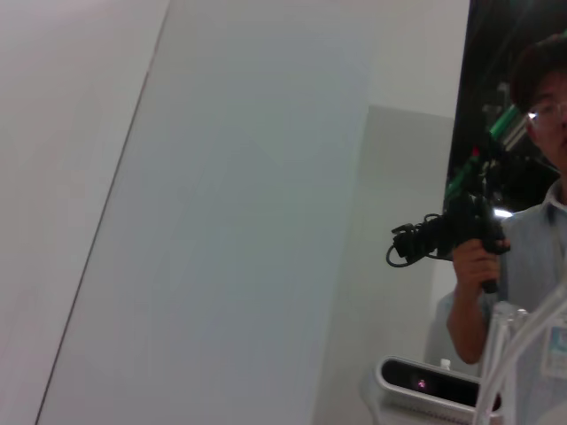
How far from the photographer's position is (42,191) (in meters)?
0.685

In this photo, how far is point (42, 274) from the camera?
2.361ft

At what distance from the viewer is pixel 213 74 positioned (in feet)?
3.069

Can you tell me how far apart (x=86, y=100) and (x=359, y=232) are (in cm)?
128.7

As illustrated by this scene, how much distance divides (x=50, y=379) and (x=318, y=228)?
0.456 m

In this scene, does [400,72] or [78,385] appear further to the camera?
[400,72]

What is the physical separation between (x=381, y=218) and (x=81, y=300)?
1.311 metres

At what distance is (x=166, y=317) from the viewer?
814 mm

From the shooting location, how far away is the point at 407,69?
84.58 inches

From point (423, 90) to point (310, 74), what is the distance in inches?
51.09

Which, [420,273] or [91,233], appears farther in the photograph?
[420,273]

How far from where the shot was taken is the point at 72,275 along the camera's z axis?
80.0cm

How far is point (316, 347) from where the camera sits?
82.2 cm

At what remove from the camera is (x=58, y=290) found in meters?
0.771

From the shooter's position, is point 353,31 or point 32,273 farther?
point 353,31

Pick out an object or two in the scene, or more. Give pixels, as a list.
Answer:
- glasses [509,355]

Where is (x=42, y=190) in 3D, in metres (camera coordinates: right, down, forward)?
(-0.296, -0.030, 0.685)

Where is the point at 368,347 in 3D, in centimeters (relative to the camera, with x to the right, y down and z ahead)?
(29.1, 42.7, 174.1)
